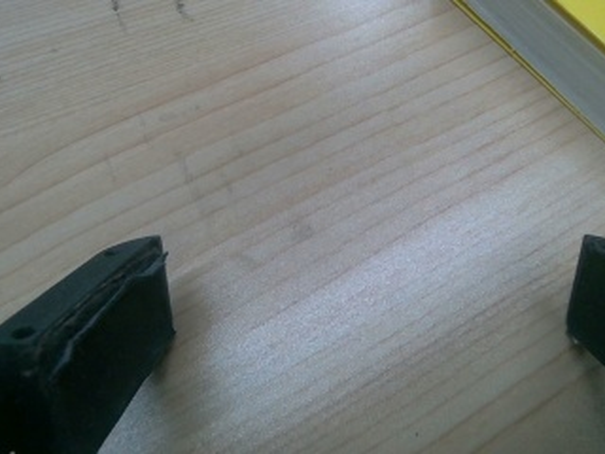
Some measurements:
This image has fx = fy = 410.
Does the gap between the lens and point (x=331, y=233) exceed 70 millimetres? Yes.
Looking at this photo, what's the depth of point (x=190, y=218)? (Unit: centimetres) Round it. Maybe 11 centimetres.
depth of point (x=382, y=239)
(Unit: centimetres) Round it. 11 centimetres from the camera.
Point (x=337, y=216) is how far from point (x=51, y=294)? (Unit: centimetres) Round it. I get 7 centimetres.
